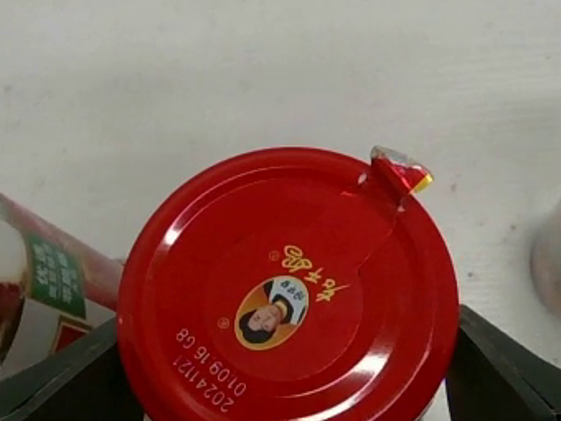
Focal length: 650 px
Q1. is the camera less than 80 centimeters away from the point at [89, 111]
(yes/no)
A1. Yes

Q2. Tell me how far it is between the point at [545, 101] and the point at [147, 269].
A2. About 23.6 centimeters

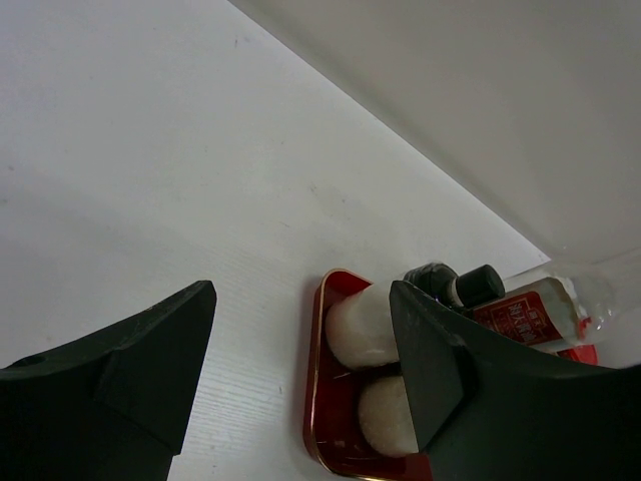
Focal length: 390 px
Q3. is the camera less than 9 centimeters away from the point at [63, 438]
(yes/no)
A3. Yes

Q4. Tell me how far it is between the point at [573, 415] and the point at [196, 200].
A4. About 30.2 centimeters

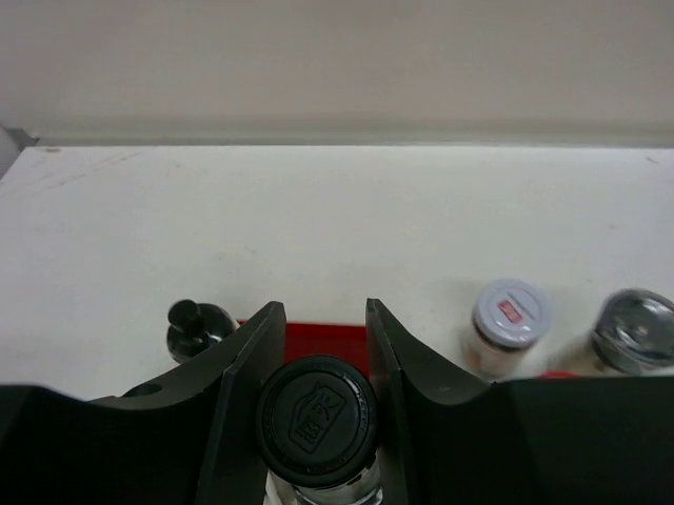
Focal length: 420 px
Q5. is the camera less than 80 centimeters away from the point at [190, 254]
(yes/no)
A5. Yes

Q6. Tell me how far it is between the point at [190, 254] and the point at [152, 146].
A6. About 24.8 centimeters

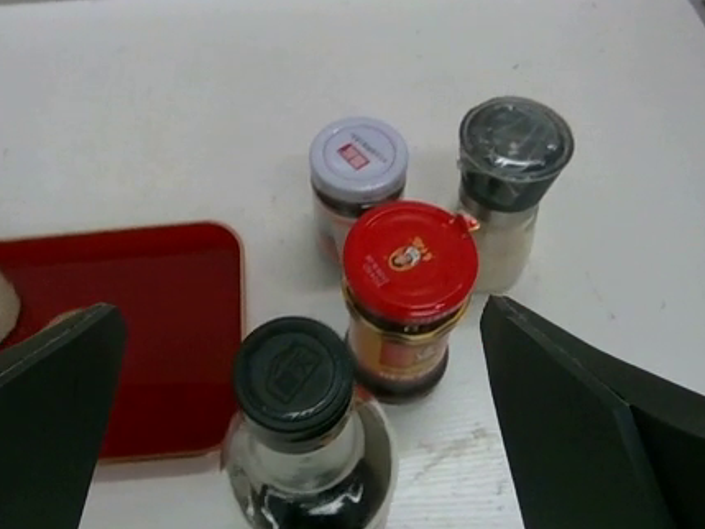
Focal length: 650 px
Q7. is the camera less than 20 centimeters away from the point at [582, 73]
(yes/no)
A7. No

Q8. Tell me how far it is between the point at [582, 73] and the point at [559, 127].
A8. About 24.4 centimeters

